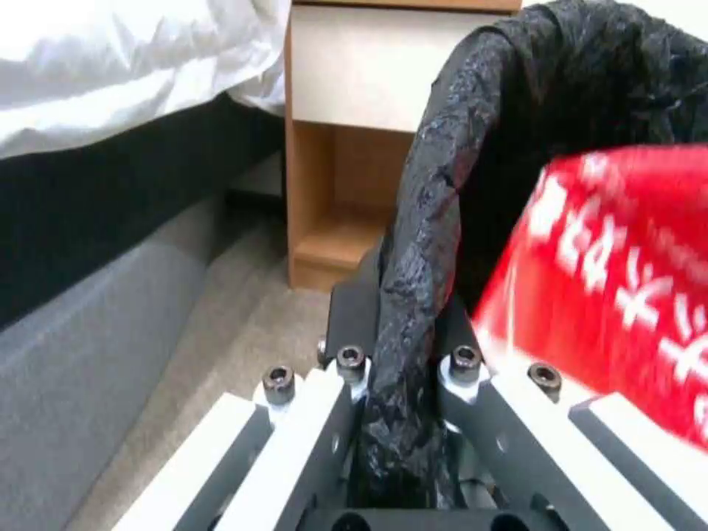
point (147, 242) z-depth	0.507m
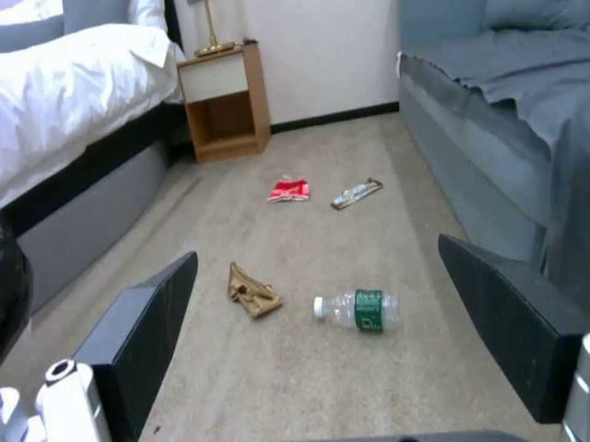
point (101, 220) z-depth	1.133m
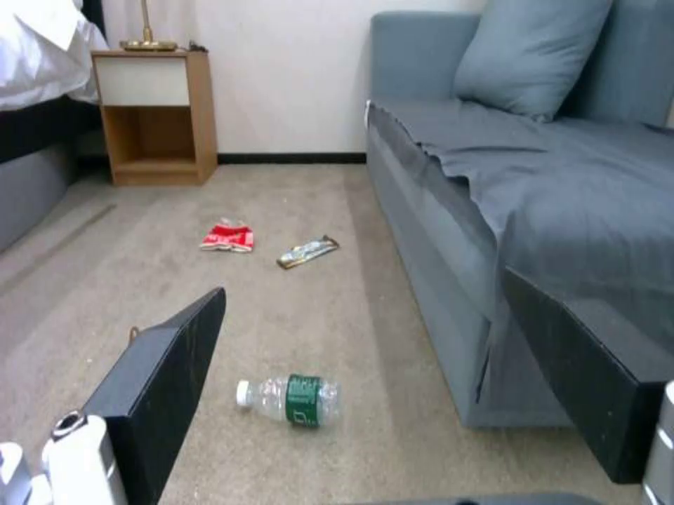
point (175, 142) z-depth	1.827m
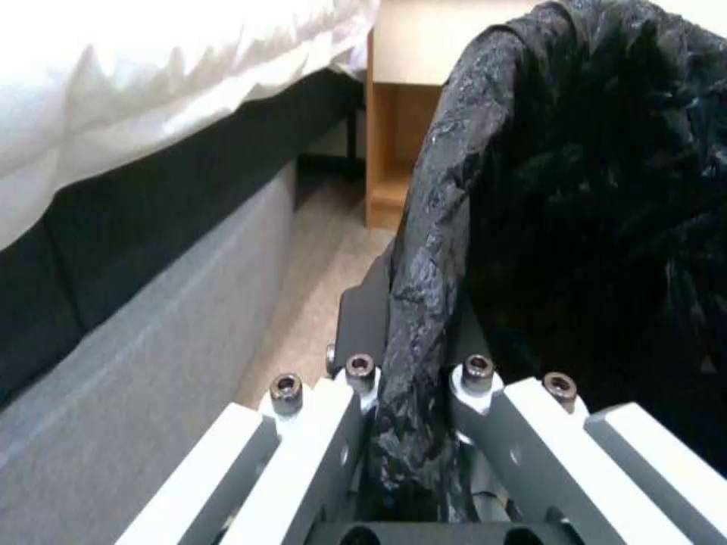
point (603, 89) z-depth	0.152m
